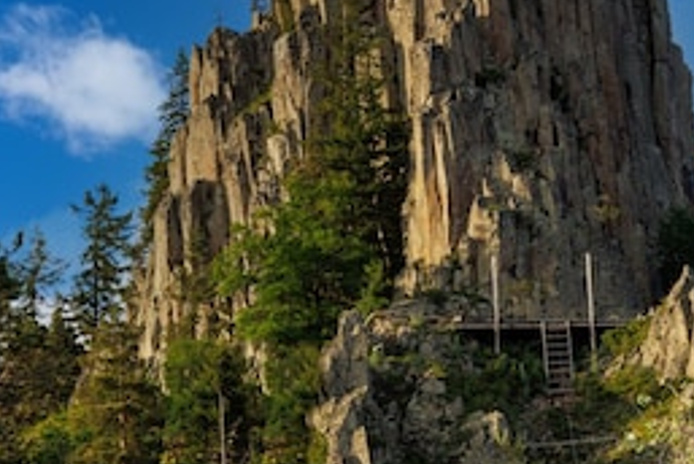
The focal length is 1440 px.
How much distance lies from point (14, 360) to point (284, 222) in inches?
944

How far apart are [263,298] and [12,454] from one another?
3174cm

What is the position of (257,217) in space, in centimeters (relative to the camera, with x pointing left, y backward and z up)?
(450, -7271, 74)

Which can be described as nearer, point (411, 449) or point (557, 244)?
point (411, 449)

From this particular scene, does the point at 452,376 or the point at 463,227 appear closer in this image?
the point at 452,376

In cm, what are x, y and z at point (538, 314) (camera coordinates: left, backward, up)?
(-830, -6445, -354)

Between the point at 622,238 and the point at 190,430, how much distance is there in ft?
80.3

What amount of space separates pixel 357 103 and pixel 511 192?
420 inches

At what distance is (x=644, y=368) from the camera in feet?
188

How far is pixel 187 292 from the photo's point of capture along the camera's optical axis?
77.5 m

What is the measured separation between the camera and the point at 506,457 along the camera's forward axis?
175 ft

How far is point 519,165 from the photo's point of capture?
70036 millimetres

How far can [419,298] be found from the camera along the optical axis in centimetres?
6410

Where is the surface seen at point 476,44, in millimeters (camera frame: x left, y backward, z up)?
(-6823, -76427, 9924)

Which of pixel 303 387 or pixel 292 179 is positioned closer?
pixel 303 387

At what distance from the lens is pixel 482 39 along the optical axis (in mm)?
76877

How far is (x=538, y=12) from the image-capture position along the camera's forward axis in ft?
262

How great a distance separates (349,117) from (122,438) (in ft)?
74.1

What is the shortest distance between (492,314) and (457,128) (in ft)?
34.9

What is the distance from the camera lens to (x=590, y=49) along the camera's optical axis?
7975 cm

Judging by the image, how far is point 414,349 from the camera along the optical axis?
191 ft
